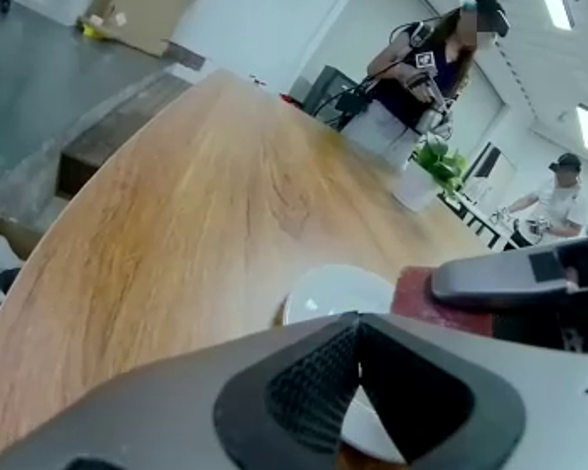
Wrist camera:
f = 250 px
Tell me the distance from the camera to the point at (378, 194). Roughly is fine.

Somewhere near 50 centimetres.

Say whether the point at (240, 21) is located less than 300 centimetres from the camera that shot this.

Yes.

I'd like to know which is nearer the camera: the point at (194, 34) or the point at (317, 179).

Pretty sure it's the point at (317, 179).

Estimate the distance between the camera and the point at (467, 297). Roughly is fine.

Roughly 12 centimetres from the viewpoint.

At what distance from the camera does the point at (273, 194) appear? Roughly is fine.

I'd estimate 28 centimetres.

